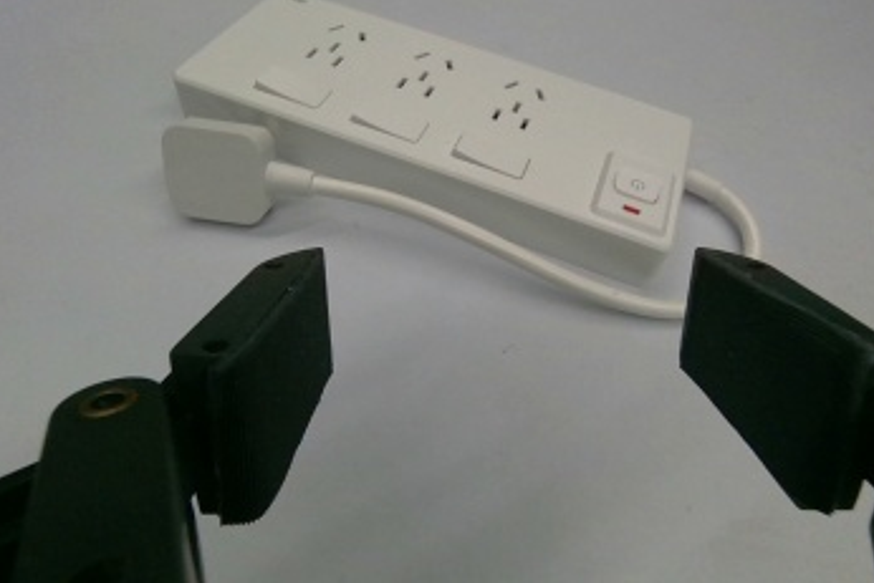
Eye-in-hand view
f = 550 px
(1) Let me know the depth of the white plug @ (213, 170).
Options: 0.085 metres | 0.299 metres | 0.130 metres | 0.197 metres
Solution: 0.197 metres
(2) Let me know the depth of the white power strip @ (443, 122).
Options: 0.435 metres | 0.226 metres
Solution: 0.226 metres
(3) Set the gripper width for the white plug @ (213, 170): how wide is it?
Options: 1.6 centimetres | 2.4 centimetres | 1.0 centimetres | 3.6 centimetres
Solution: 3.6 centimetres
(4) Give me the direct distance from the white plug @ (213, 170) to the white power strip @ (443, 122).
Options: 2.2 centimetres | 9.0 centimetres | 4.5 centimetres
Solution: 9.0 centimetres
